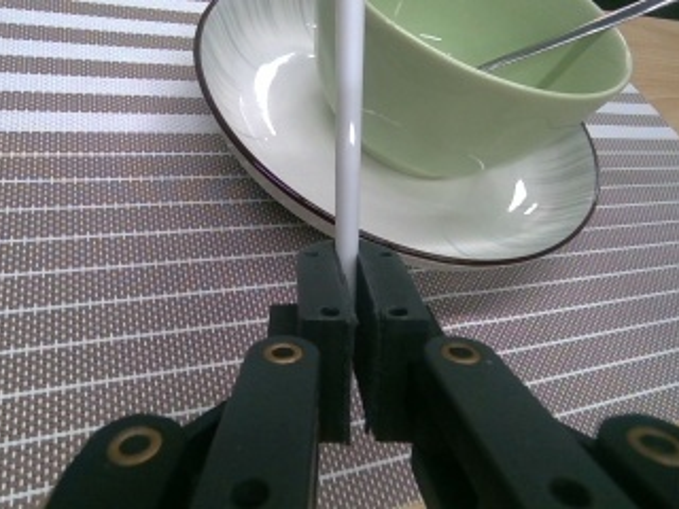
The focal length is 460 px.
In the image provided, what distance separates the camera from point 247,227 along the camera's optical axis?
17.1 cm

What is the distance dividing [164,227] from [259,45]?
0.107m

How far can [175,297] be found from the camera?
0.482 ft

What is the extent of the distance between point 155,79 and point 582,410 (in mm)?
218

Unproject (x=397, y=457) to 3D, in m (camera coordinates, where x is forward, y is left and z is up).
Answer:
(0.140, -0.017, -0.061)

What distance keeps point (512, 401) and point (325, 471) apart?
87mm

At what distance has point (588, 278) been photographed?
0.216 m

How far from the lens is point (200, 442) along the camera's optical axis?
2.47 inches

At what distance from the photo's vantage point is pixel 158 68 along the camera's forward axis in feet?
0.666

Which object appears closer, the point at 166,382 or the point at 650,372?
the point at 166,382

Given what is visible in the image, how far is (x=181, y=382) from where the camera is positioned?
133 millimetres

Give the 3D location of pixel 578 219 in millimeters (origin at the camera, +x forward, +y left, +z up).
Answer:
(188, -92, 14)

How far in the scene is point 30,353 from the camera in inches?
4.87

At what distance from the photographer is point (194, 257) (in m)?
0.157

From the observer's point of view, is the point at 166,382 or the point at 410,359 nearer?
the point at 410,359

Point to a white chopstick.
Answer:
[349,136]

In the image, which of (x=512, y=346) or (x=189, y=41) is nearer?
(x=512, y=346)

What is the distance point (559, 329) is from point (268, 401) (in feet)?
0.542
